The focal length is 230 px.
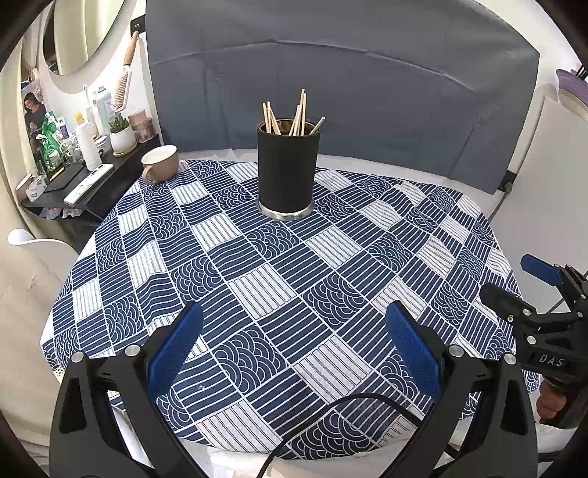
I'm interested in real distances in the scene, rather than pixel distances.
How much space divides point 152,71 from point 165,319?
0.652 m

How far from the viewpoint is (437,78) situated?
1.223 feet

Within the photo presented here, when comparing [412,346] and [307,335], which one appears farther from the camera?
[307,335]

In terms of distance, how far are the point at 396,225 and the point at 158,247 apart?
0.464 meters

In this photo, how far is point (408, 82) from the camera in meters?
0.407

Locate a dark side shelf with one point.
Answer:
(53, 198)

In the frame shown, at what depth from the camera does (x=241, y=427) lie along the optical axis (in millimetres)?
189

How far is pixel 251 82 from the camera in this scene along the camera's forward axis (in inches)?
18.11

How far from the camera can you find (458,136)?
47.8cm

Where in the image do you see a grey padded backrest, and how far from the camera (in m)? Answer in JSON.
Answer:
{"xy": [349, 81], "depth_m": 0.436}

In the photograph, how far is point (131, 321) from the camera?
260mm

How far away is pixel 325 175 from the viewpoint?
1.760ft

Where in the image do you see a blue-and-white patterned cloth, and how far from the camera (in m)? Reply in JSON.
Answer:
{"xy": [257, 279], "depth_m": 0.332}

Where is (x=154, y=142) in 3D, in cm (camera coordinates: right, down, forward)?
(-43.6, -30.8, 56.9)

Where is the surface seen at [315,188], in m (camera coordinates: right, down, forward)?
(0.051, -0.116, 0.498)

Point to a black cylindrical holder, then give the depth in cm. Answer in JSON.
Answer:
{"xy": [287, 173], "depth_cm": 36.0}

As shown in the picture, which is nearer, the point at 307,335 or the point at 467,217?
the point at 307,335

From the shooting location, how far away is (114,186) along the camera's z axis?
1.428 ft

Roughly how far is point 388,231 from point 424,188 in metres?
0.223

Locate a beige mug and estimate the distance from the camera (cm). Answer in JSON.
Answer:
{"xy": [160, 164], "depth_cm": 45.1}

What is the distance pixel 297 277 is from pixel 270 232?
0.102m

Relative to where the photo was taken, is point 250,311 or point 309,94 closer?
point 250,311
